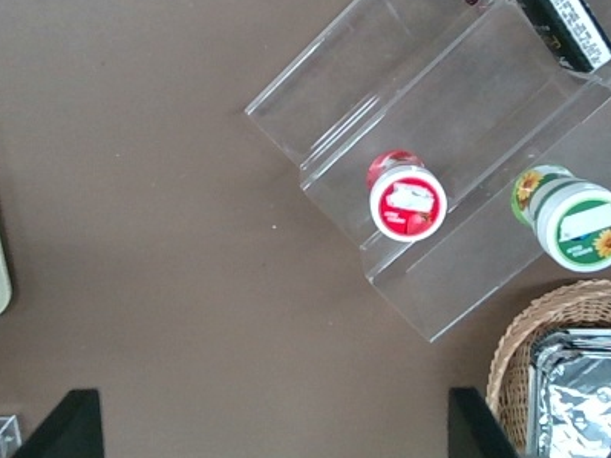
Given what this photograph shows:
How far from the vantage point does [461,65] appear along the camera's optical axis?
0.561m

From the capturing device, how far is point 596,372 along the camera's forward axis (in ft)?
1.988

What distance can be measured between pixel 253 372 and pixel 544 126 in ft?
1.302

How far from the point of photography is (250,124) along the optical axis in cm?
59.1

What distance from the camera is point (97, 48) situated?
0.572m

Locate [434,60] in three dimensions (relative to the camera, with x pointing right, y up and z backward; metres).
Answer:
(0.120, 0.157, -0.554)

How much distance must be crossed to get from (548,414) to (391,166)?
1.148 feet

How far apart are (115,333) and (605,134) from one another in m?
0.528

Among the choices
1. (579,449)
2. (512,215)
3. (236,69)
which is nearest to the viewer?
(512,215)

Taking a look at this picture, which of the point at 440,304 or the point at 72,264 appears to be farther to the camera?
the point at 72,264

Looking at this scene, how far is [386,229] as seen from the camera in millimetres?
396

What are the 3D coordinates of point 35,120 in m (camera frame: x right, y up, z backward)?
(-0.266, 0.108, -0.601)

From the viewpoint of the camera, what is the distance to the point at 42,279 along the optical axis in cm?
65.8

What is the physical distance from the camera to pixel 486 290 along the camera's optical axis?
54.2cm

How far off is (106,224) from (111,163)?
6.6cm

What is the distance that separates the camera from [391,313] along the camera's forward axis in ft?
2.135

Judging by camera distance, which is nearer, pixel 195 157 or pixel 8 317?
pixel 195 157

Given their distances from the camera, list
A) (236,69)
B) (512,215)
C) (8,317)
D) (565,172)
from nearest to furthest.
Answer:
(565,172) → (512,215) → (236,69) → (8,317)

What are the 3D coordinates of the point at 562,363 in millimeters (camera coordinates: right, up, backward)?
(253, -132, -606)

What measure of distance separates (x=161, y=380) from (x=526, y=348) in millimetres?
394

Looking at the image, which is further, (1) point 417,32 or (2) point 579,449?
(2) point 579,449

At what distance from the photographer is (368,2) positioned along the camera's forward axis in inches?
21.31

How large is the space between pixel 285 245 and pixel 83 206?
0.692ft
